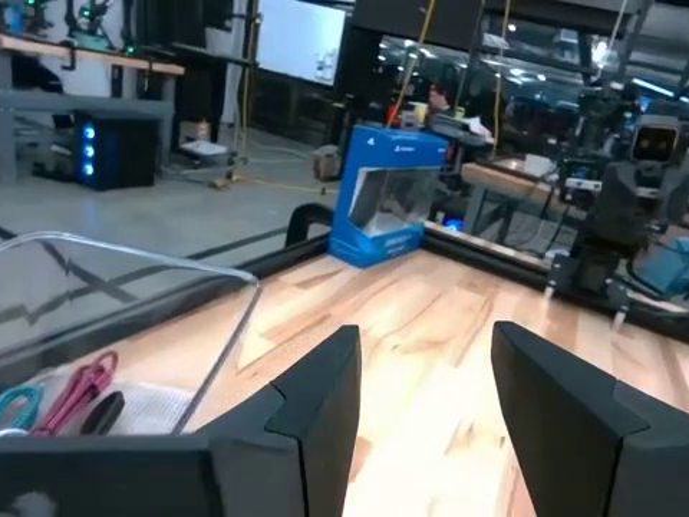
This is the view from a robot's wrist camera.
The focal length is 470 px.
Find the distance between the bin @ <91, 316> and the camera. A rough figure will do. ~15 inches
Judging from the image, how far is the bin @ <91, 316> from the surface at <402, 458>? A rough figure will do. ~11 inches
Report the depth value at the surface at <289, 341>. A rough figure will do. ~18 inches
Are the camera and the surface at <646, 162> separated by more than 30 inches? nope
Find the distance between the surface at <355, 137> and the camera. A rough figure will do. ~24 inches
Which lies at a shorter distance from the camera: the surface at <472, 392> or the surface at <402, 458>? the surface at <402, 458>
